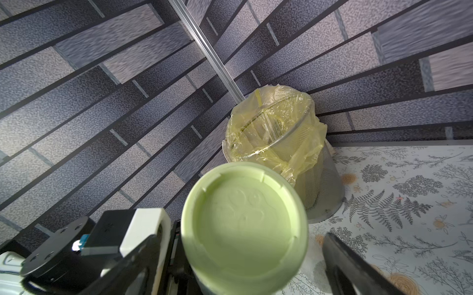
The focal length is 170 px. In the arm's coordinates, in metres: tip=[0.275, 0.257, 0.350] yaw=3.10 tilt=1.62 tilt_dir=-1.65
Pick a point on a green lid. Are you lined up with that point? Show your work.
Green lid: at (244, 221)
Where the gripper would land, going straight down: (254, 259)
Error right in the image ≈ 0.000 m
Error up in the image ≈ 0.018 m
Image right, in the arm's axes = (cos(yaw), sin(yaw)) = (cos(3.10), sin(3.10)) = (-0.999, 0.042)
Image up, in the arm's axes = (-sin(yaw), cos(yaw)) = (-0.042, -0.999)
Move = error right · image right + error up · image up = 0.000 · (-0.999, 0.042) + 0.018 · (-0.042, -0.999) = (-0.001, -0.018) m
Target = tip + move = (0.275, 0.257) + (-0.001, -0.018) = (0.274, 0.239) m
Distance to move = √((-0.001)² + (-0.018)²) = 0.018 m
Lined up (within 0.02 m)? 0.018 < 0.02, so yes
